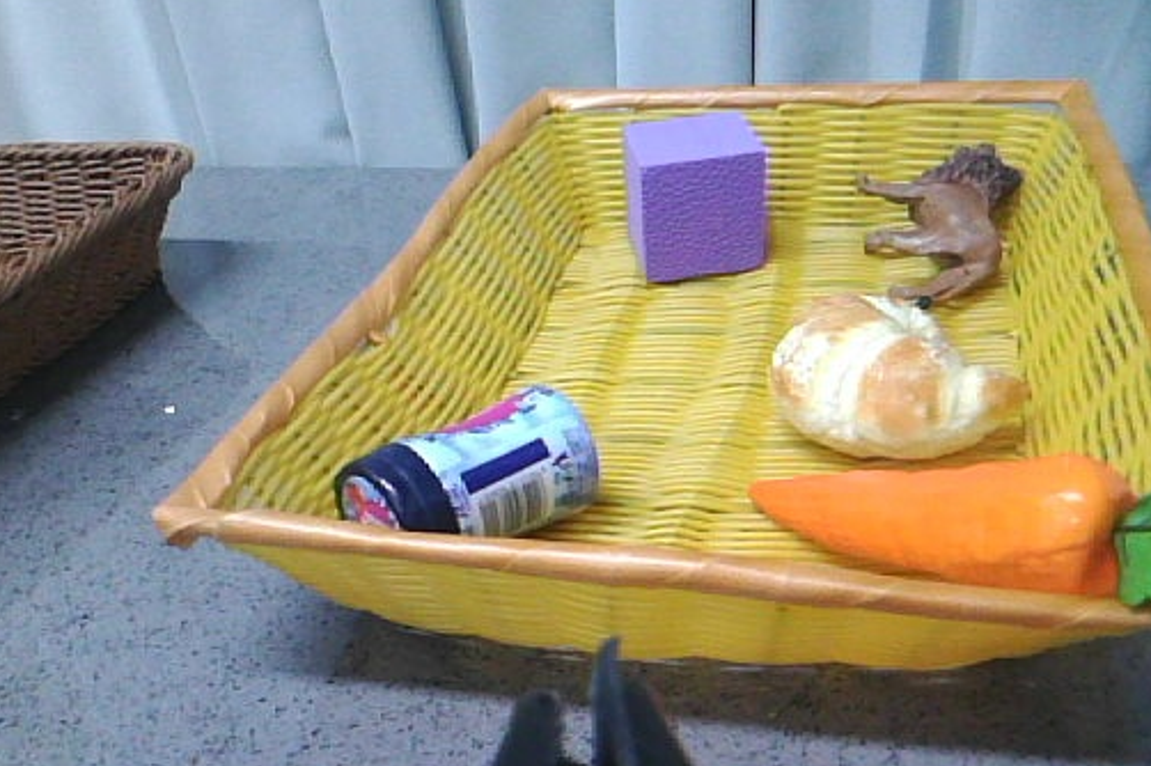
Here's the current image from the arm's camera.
Would a 0.05 m slot accommodate the purple foam cube at (698, 166) widthwise? Return a boolean. -> false
Please identify which of the croissant at (872, 379) and the carrot at (1019, 521) is nearest the camera. -> the carrot
The purple foam cube at (698, 166) or the small can at (505, 471): which one is farther away from the camera? -> the purple foam cube
Now find how far the small brown toy animal at (952, 200) is from the small can at (505, 471). -> 0.283 m
